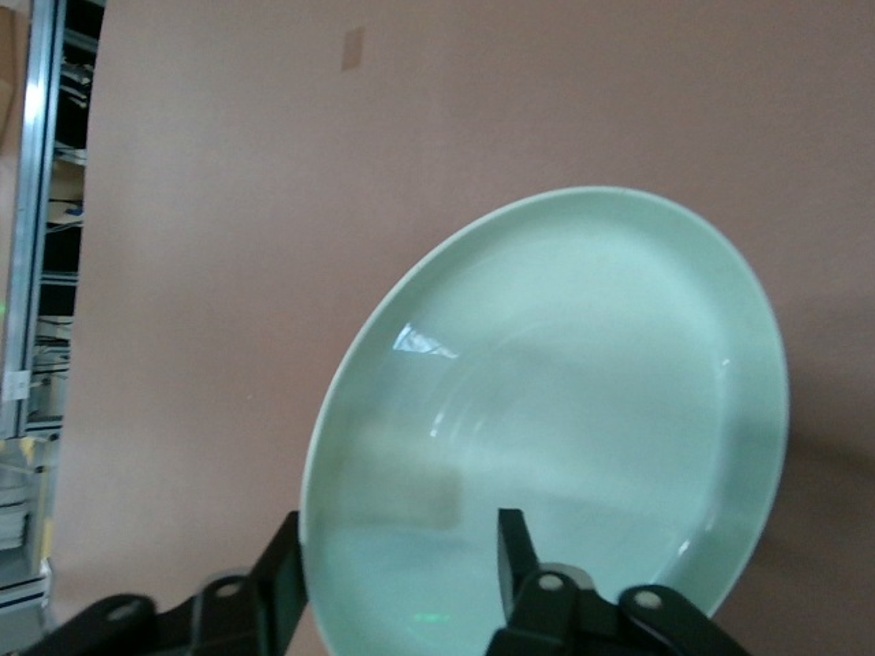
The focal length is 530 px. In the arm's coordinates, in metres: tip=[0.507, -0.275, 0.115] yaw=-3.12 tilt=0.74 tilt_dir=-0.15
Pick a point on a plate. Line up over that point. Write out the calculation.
Plate: at (576, 368)
Where the gripper would land: (451, 517)
Offset right in the picture ~ 0.031 m
Offset up in the picture ~ 0.050 m
Picture right, in the arm's axes = (cos(yaw), sin(yaw)) = (cos(-3.12), sin(-3.12)) = (-1.000, -0.022)
Picture up, in the arm's axes = (-sin(yaw), cos(yaw)) = (0.022, -1.000)
Move = offset right * picture right + offset up * picture up = 0.031 * (-1.000, -0.022) + 0.050 * (0.022, -1.000) = (-0.030, -0.051) m
Goal = tip + move = (0.507, -0.275) + (-0.030, -0.051) = (0.477, -0.326) m
Length of the move = sqrt((-0.030)**2 + (-0.051)**2) = 0.059 m
Lined up to begin with (within 0.02 m)? 0.059 >= 0.02, so no
